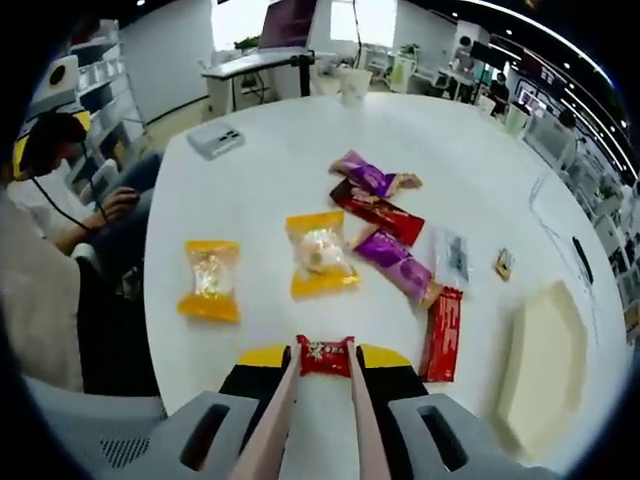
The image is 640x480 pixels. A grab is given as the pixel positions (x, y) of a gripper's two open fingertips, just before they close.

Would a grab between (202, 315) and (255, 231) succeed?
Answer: No

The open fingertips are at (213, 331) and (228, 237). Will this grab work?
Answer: Yes

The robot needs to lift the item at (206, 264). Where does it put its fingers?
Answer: [[187, 323], [239, 239]]

